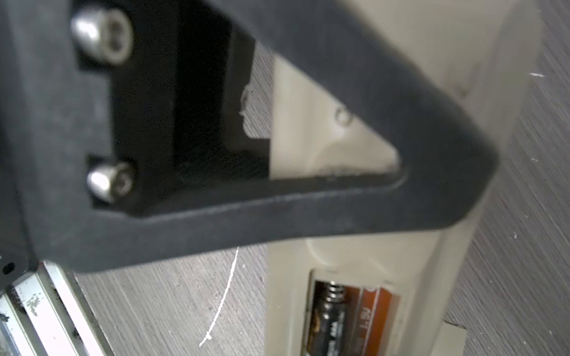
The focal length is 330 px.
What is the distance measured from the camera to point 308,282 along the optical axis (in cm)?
7.8

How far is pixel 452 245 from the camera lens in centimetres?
6.9

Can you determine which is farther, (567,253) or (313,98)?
(567,253)

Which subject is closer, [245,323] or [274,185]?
[274,185]

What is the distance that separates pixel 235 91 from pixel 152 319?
8.62 inches

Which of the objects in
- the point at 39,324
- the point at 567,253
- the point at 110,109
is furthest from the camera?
the point at 39,324

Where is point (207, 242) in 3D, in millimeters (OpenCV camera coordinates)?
(-15, 12, 63)

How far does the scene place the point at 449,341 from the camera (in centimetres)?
21.3

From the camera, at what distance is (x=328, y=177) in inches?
2.51

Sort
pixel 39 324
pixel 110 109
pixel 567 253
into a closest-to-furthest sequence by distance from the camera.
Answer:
pixel 110 109 < pixel 567 253 < pixel 39 324

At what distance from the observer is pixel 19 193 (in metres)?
0.06

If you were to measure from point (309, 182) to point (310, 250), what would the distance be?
1.9 centimetres

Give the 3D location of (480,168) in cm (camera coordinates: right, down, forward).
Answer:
(3.3, -0.1, 5.3)

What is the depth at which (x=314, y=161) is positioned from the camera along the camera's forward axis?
0.07m

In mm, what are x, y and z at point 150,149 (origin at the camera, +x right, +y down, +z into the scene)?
(-24, -4, 63)

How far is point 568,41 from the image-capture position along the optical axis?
9.45 inches

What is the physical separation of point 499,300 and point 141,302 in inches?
10.62

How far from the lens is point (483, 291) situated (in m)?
0.22

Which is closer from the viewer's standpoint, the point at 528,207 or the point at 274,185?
the point at 274,185

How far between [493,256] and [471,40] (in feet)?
0.71

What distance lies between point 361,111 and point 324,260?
35 mm

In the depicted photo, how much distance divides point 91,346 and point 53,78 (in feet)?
0.89

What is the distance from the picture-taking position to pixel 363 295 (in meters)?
0.08
